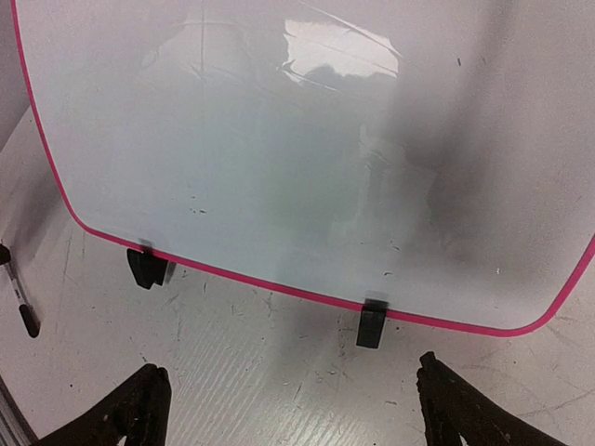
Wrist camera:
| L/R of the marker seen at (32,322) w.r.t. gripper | Left |
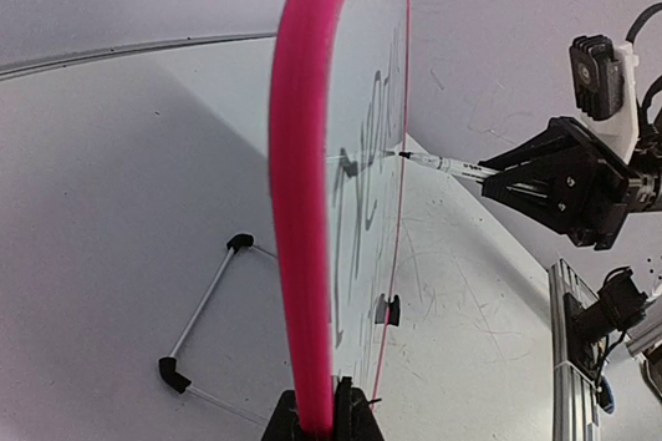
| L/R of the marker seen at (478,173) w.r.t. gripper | Right |
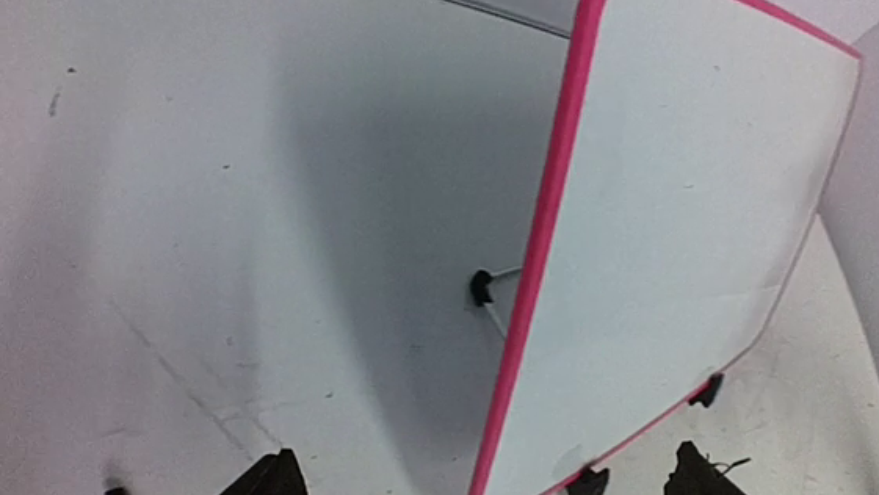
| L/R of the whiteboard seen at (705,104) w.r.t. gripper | Right |
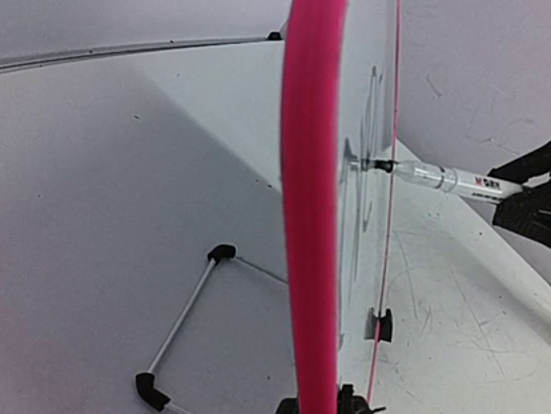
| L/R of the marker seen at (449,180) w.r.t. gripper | Right |
